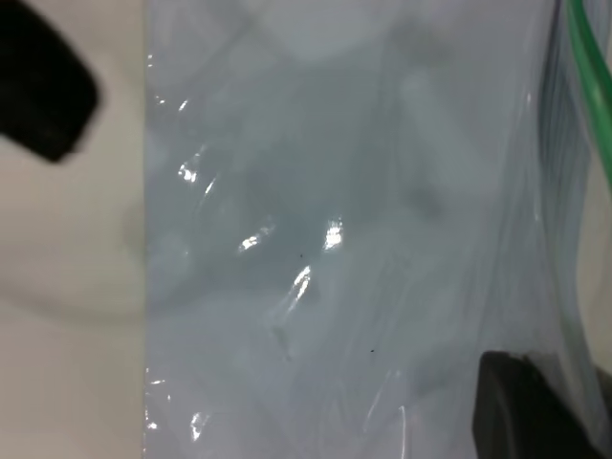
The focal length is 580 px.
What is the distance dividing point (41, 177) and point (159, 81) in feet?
0.229

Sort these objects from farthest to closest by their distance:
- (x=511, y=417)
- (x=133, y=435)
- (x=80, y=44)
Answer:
(x=80, y=44) > (x=133, y=435) > (x=511, y=417)

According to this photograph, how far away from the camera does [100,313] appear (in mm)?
247

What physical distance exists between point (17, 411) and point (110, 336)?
0.163 ft

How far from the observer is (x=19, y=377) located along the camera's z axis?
0.248 meters

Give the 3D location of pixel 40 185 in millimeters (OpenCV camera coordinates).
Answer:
(-119, -22, 269)

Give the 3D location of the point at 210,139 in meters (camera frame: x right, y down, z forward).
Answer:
(-0.038, -0.041, 0.248)

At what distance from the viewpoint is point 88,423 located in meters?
0.237

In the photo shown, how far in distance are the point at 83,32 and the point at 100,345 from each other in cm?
15.3

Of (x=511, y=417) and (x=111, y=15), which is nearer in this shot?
(x=511, y=417)

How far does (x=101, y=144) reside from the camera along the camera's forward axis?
268 mm

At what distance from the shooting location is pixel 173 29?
0.898ft

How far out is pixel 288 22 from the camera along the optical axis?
0.263m

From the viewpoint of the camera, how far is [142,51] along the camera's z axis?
0.276 m

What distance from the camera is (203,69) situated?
0.265m

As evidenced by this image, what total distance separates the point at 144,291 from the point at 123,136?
0.241ft

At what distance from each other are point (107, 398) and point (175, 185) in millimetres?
91

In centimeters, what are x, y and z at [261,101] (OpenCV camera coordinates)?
(-1.7, -5.7, 24.8)

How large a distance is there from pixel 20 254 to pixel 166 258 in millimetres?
74

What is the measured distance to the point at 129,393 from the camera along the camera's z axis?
0.236m

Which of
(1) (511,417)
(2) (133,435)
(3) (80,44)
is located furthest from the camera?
(3) (80,44)

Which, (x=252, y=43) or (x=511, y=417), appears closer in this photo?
(x=511, y=417)
